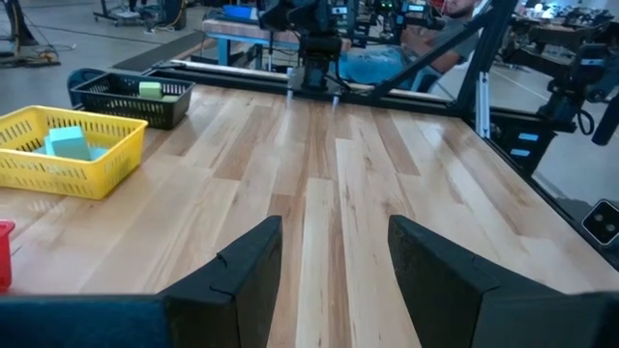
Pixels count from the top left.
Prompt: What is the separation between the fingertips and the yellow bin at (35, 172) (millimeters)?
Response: I'd put it at 366 millimeters.

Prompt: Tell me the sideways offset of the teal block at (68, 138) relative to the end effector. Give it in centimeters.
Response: 27 centimeters left, roughly.

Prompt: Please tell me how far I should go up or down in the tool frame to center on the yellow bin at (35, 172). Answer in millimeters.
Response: It's 51 millimeters down in the gripper's frame.

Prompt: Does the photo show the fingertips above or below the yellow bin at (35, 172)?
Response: The fingertips appear below the yellow bin at (35, 172) in the photo.

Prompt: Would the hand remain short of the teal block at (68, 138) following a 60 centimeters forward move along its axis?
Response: Nope

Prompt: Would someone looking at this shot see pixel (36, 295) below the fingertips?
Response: Yep.

